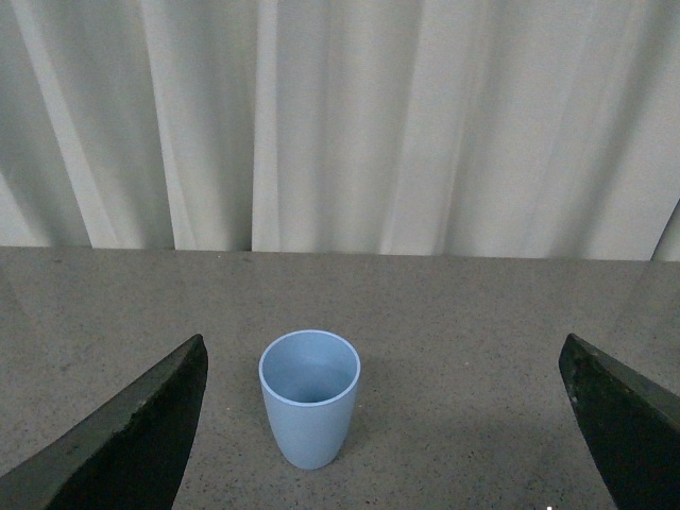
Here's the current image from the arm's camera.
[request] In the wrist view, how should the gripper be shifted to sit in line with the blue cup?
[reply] 0.03 meters to the left, 0.20 meters down
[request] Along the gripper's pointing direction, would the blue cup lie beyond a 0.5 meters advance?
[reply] no
